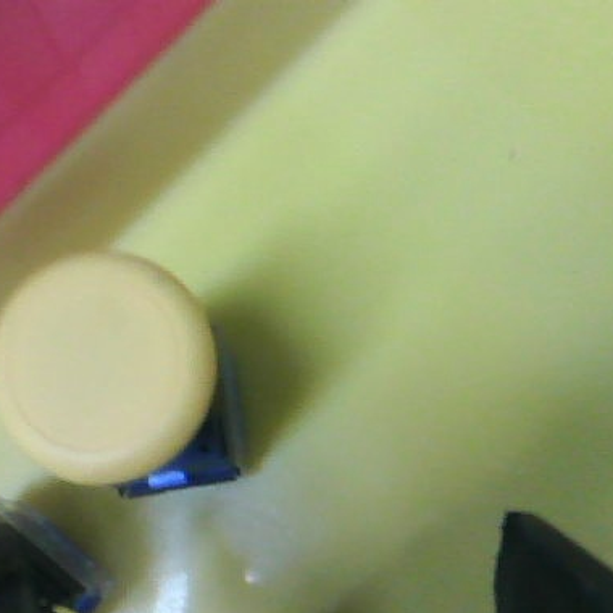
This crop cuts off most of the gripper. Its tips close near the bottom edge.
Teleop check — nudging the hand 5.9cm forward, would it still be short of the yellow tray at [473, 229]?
Yes

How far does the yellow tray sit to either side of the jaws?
5.1cm right

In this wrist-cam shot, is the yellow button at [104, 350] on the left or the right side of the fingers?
Left

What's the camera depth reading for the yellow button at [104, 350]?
About 12.9cm

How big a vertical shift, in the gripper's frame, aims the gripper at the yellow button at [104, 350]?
2.8cm up

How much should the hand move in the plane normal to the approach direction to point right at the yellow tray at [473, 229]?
5.1cm right and 3.3cm up

